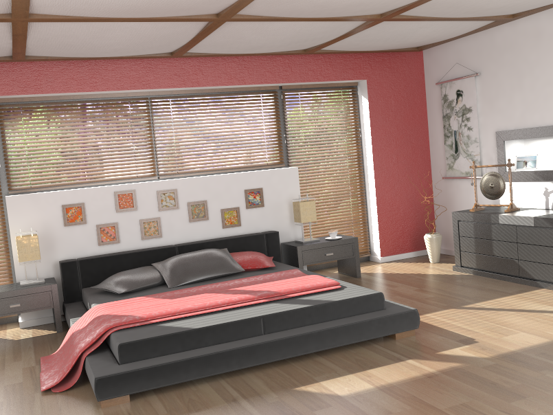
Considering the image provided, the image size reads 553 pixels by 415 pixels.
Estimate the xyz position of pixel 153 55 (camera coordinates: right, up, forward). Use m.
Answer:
(-1.15, 1.41, 5.66)

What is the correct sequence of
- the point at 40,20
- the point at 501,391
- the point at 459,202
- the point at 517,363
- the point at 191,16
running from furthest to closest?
1. the point at 459,202
2. the point at 191,16
3. the point at 40,20
4. the point at 517,363
5. the point at 501,391

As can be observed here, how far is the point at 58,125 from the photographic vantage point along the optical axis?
580cm

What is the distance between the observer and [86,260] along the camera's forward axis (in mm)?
5495

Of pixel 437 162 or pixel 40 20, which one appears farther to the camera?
pixel 437 162

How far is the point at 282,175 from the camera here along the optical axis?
6448 mm

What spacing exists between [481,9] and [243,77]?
2.47 meters

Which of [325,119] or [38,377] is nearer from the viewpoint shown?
[38,377]

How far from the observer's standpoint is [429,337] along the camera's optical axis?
4.17 meters

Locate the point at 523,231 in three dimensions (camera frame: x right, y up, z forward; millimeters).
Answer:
(2157, -214, 5381)

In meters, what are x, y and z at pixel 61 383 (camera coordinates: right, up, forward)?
(-1.36, -1.12, 3.82)

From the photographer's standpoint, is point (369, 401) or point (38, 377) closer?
point (369, 401)

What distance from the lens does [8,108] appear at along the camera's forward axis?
5626mm

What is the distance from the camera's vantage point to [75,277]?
5461mm

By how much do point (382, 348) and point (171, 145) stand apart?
10.7 feet

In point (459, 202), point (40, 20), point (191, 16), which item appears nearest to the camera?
point (40, 20)

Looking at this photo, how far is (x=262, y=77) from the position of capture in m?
6.42

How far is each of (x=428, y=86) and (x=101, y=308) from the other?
4.66 metres

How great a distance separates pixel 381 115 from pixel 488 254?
210 cm

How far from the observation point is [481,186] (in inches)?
239

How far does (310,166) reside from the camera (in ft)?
22.6

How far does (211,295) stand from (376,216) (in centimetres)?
316

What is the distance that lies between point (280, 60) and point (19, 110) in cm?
268
